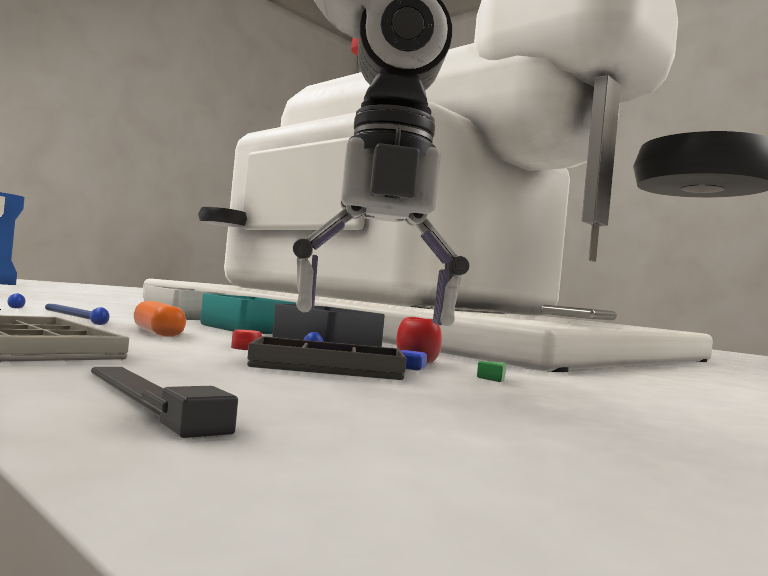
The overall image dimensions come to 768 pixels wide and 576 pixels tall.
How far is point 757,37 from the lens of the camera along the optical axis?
11.440 feet

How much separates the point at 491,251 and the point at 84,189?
3822 millimetres

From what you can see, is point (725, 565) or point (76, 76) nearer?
point (725, 565)

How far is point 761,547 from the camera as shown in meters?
0.20

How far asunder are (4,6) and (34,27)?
18.5 centimetres

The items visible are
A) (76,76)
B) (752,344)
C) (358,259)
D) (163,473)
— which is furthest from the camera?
(76,76)

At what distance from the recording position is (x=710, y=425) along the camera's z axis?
0.42 m

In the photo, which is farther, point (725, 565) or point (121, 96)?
point (121, 96)

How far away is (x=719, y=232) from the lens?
11.660 feet

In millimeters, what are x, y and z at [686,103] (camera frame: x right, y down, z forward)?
(1875, -1144, 3731)

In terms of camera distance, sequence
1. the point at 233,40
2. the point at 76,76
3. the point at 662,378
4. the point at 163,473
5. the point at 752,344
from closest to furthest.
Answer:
1. the point at 163,473
2. the point at 662,378
3. the point at 752,344
4. the point at 76,76
5. the point at 233,40

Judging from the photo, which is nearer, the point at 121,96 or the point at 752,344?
the point at 752,344

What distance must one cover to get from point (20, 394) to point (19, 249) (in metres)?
4.16

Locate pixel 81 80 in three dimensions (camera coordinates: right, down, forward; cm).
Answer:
(-204.3, -140.1, 406.4)

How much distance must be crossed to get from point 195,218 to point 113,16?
4.932 ft

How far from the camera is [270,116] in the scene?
16.984 ft

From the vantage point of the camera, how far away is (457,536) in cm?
18.5

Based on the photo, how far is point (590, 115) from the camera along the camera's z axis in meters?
1.00

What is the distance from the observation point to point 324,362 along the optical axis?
1.620ft

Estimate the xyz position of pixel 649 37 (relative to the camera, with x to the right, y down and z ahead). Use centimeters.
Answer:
(41.1, -38.8, 93.2)

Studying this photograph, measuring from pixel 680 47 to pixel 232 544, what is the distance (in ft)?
14.37

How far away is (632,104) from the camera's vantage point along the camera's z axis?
3.96 meters

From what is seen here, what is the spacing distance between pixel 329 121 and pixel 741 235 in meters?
3.21
